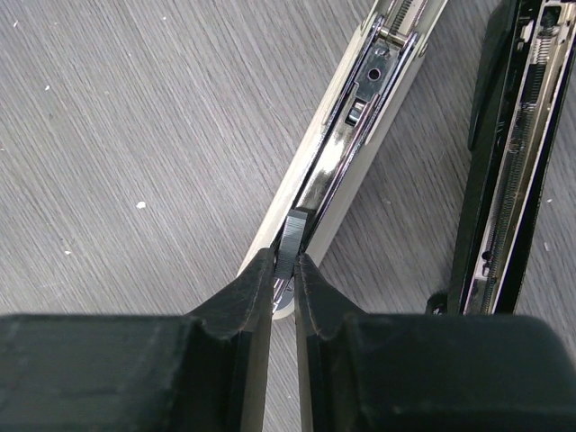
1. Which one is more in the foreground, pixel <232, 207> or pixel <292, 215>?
pixel <292, 215>
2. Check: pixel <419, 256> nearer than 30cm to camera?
Yep
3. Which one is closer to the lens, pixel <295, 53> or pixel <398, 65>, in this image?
pixel <398, 65>
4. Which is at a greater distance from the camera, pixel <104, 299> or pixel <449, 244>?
pixel <104, 299>
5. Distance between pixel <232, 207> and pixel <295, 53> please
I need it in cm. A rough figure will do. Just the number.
8
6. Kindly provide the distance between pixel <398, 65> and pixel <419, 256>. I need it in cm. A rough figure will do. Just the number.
9
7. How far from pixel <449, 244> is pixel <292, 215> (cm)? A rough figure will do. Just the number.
8
